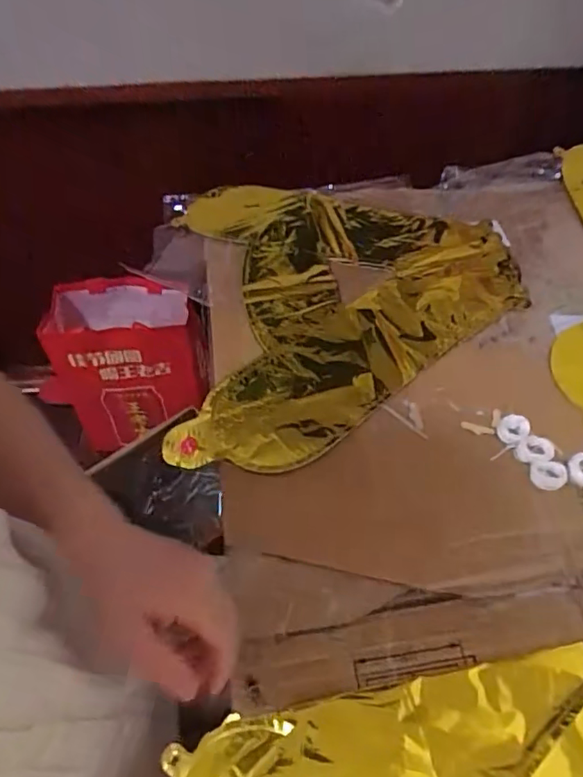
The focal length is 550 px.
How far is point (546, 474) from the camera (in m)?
0.43
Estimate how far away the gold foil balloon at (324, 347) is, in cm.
56.4
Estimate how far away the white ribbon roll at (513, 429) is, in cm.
45.9
